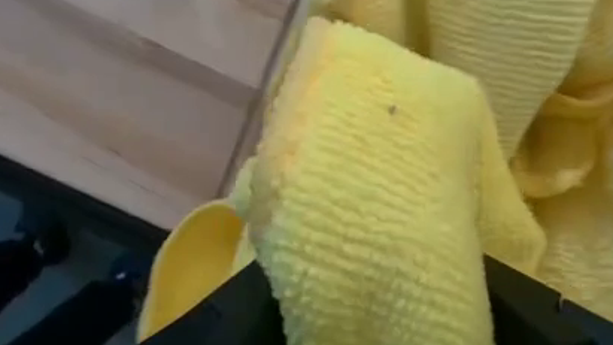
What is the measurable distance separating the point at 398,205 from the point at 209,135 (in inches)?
7.66

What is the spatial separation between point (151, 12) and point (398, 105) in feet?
0.639

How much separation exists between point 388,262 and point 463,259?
1.3 cm

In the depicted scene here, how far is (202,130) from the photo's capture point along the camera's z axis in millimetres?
257

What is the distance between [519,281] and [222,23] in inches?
7.76

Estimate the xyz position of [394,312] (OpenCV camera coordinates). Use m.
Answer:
(0.013, 0.021, 0.072)

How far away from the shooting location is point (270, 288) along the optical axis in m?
0.077

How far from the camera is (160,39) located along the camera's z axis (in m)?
0.244

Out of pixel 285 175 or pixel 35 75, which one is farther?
pixel 35 75

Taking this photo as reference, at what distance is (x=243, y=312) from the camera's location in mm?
70

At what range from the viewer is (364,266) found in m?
0.073

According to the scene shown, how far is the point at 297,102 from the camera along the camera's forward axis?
80 millimetres

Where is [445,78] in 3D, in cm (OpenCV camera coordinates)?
(2.5, -1.7, 8.7)

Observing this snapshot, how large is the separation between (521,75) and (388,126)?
0.064 meters

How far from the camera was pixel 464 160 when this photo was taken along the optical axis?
0.272 feet

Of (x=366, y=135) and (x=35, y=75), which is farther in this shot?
(x=35, y=75)

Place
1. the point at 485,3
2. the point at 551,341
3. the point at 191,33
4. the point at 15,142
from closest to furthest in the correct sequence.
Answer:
the point at 551,341 → the point at 485,3 → the point at 191,33 → the point at 15,142

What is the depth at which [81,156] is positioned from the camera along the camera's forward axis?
271 mm

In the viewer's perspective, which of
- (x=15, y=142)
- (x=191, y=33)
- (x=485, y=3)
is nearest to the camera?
(x=485, y=3)

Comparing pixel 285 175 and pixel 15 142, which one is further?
pixel 15 142

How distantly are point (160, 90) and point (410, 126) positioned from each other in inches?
7.81

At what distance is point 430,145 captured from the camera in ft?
0.264

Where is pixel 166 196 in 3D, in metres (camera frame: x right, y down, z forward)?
(-0.077, 0.013, 0.272)
